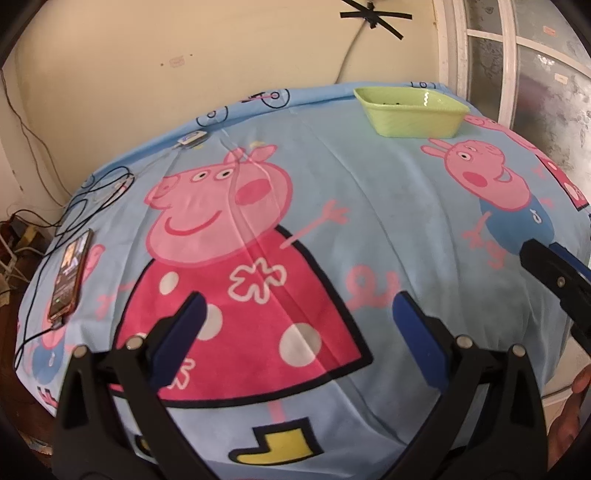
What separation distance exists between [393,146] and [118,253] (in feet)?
1.229

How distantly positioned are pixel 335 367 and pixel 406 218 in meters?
0.133

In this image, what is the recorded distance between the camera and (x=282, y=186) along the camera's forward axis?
23.9 cm

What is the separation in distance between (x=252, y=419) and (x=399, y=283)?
126mm

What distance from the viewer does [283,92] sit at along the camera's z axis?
0.469 m

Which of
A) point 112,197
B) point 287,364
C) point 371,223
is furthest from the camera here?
point 112,197

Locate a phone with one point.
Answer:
(70,273)

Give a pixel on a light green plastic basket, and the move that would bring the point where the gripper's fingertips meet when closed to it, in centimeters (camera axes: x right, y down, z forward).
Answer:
(414, 113), offset (15.5, -19.6, 11.2)

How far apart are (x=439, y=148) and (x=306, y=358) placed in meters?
0.296

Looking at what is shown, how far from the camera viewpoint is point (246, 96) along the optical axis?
474 millimetres

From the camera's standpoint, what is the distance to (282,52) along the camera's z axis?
41.5 centimetres

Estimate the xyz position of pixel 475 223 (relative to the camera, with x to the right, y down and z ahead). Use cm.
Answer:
(16.2, -1.0, 16.2)

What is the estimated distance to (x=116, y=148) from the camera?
0.445 meters

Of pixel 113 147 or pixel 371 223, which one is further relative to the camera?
pixel 113 147

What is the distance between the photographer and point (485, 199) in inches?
6.97

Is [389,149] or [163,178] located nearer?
[389,149]

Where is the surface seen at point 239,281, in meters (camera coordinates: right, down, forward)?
(-0.043, 0.035, 0.163)

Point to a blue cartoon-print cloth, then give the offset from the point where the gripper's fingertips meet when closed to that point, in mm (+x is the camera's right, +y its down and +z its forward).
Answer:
(388, 222), offset (75, -45, 48)

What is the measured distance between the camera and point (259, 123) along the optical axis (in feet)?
1.392

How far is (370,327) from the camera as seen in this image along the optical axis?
12.4cm
